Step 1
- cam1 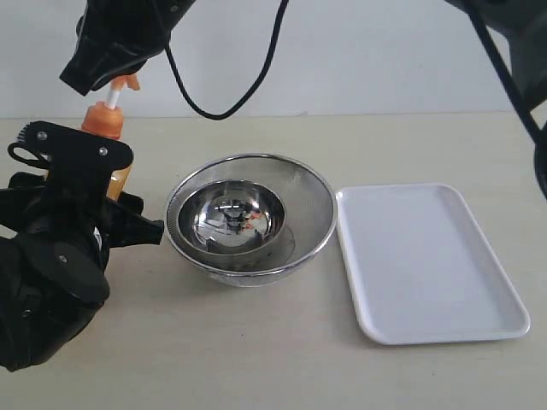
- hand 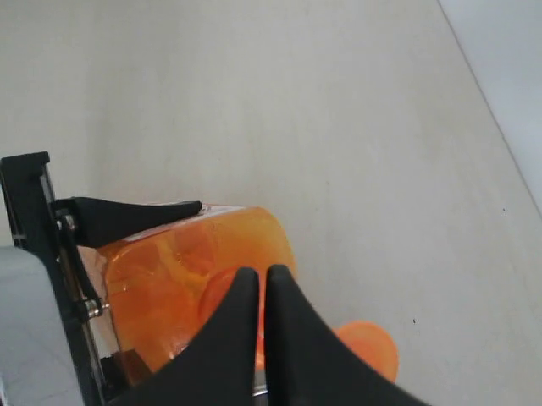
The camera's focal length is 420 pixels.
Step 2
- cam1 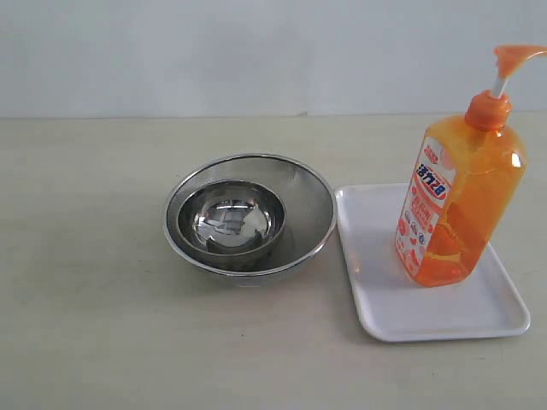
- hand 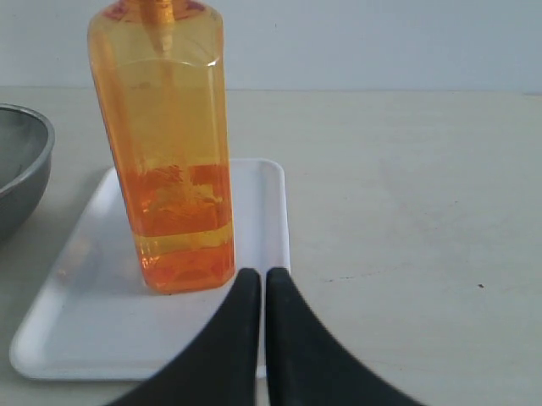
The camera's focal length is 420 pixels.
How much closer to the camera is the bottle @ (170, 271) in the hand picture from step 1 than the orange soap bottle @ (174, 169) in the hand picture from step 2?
9cm.
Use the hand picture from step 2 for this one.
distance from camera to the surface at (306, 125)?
Roughly 57cm.
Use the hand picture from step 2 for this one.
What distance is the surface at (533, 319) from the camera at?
Roughly 32cm.
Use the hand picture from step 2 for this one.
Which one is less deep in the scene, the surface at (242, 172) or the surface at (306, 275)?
The surface at (306, 275).
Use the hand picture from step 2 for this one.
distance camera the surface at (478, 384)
Roughly 27cm.
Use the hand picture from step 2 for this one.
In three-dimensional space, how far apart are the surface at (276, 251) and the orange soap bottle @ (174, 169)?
Roughly 14cm.
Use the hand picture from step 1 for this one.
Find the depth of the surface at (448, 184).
Roughly 46cm.
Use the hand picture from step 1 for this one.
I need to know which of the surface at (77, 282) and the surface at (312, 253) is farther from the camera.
The surface at (312, 253).
